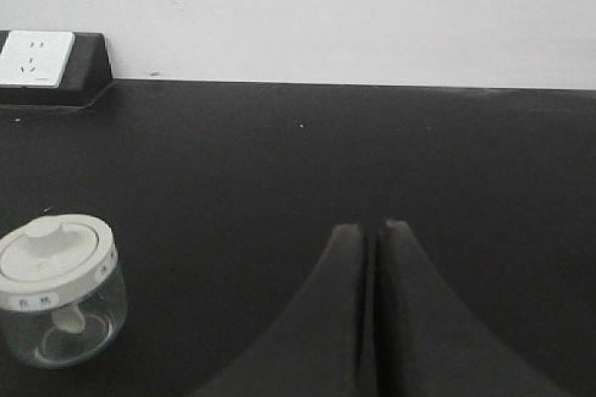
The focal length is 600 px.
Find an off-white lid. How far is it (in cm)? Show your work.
Position in the image: (50, 262)
Edges: (35, 219), (64, 305)
Span in pixels = sqrt((64 - 35)^2 + (305 - 219)^2) = 91 px
Real span: about 6.1 cm
Depth = focal length * real span / span in pixels = 600 * 6.1 / 91 = 40.2 cm
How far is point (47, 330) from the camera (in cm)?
39.7
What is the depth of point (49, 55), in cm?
78.9
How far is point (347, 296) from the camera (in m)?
0.089
